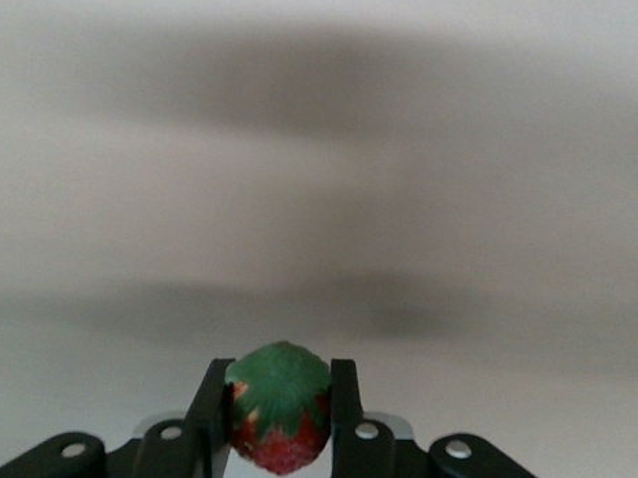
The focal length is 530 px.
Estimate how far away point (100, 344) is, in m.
0.214
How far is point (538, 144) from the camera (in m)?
0.188
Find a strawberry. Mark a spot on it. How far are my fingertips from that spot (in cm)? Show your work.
Where the fingertips would meet: at (281, 390), depth: about 16.4 cm
Strawberry: at (280, 383), depth: about 13.6 cm
Ahead = object depth - fingertip depth = 13.6 - 16.4 = -2.8 cm
Right of the fingertips: about 0.2 cm
Down from the fingertips: about -1.3 cm
Distance = sqrt(ahead^2 + right^2 + down^2) = sqrt((-2.8)^2 + 0.2^2 + (-1.3)^2) = 3.1 cm
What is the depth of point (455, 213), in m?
0.196
